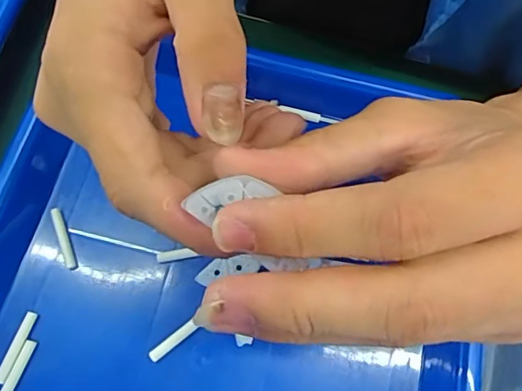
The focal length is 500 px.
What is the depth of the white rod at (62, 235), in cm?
26.7
